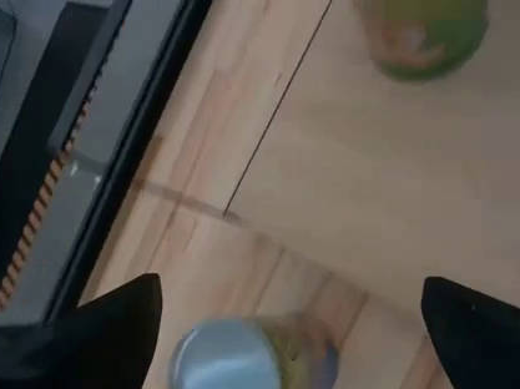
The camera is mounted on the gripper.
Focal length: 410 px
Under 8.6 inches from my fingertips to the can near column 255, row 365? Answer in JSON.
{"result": true}
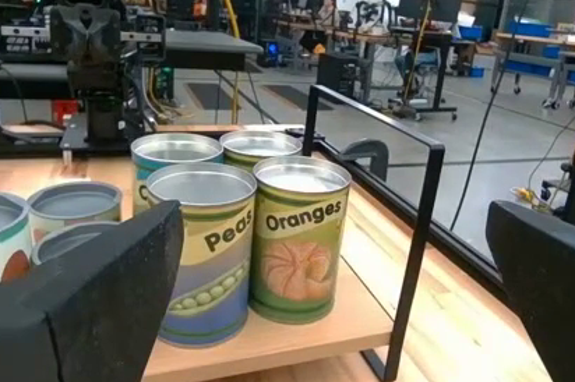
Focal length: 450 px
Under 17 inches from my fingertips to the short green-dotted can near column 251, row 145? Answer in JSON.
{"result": true}
